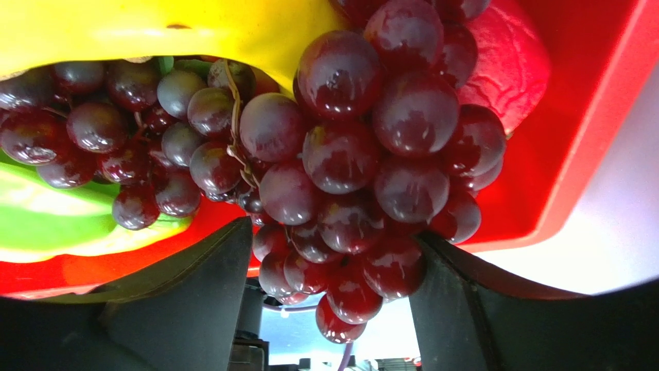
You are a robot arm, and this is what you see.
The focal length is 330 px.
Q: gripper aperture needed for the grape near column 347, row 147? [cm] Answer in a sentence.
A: To fit around the grape near column 347, row 147, the fingers should spread 2.2 centimeters.
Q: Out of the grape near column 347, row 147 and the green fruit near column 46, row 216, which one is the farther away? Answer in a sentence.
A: Between the grape near column 347, row 147 and the green fruit near column 46, row 216, the one lying at greater depth is the green fruit.
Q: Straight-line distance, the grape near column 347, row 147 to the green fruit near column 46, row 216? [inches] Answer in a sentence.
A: The distance of the grape near column 347, row 147 from the green fruit near column 46, row 216 is about 6.2 inches.
